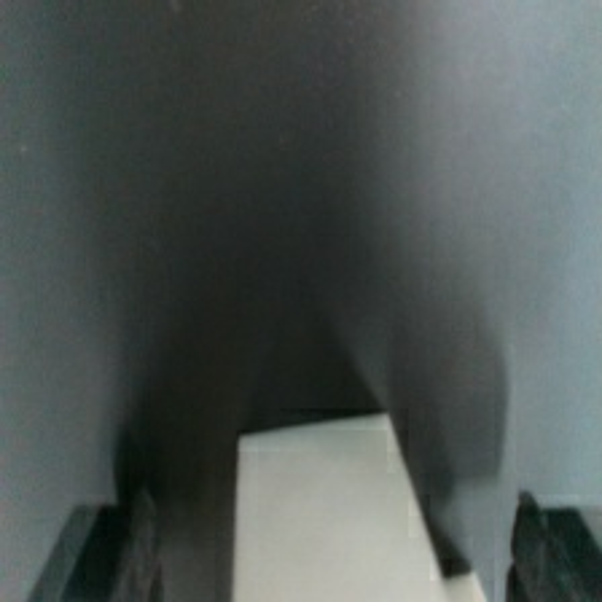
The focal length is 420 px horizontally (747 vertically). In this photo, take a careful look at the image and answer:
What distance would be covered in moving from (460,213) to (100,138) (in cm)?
6.4

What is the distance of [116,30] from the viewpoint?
0.222 feet

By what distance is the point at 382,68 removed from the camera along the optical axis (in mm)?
73

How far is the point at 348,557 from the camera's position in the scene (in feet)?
0.20

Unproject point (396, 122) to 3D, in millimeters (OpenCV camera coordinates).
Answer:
(16, -17, 75)

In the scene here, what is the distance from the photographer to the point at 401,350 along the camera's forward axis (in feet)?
0.28

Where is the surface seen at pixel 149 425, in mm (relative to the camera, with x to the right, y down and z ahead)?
(-30, 14, 82)

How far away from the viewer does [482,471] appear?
92mm

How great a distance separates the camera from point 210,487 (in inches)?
3.38

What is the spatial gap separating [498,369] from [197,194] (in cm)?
6.3

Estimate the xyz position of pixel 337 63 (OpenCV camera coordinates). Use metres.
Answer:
(0.005, -0.022, 0.072)

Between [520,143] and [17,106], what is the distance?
8.6 cm

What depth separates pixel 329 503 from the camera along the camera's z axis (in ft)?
0.22

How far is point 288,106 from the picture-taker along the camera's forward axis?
7.3 centimetres

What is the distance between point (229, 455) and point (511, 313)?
5.8 cm

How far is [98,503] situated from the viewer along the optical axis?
0.274ft

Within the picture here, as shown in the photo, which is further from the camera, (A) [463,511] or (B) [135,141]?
(A) [463,511]

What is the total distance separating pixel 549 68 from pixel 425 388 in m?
0.04

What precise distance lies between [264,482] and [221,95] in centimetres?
3.7
